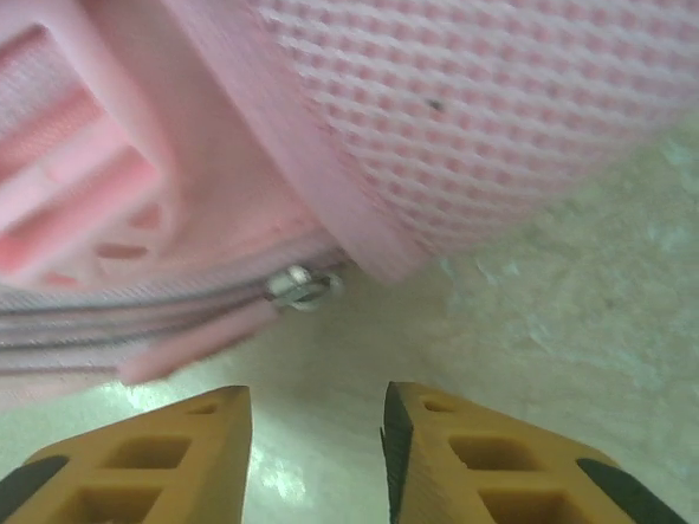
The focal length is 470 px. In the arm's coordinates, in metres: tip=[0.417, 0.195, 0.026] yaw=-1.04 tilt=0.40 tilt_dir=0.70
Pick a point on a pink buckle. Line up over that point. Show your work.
Pink buckle: pixel (40, 231)
Spot straight below the gripper: (325, 384)
Gap right in the picture ≈ -0.038 m
Gap up in the picture ≈ 0.036 m
Picture right, in the arm's axes = (cos(yaw), sin(yaw)) = (cos(-1.04), sin(-1.04)) = (0.506, -0.862)
Picture up, in the arm's axes = (-sin(yaw), cos(yaw)) = (0.862, 0.506)
Move = gap right * picture right + gap up * picture up = -0.038 * (0.506, -0.862) + 0.036 * (0.862, 0.506) = (0.012, 0.051) m
Goal = tip + move = (0.417, 0.195) + (0.012, 0.051) = (0.429, 0.246) m
Distance to move = sqrt(0.012^2 + 0.051^2) = 0.052 m
Lined up to begin with (within 0.02 m)? 0.052 >= 0.02, so no
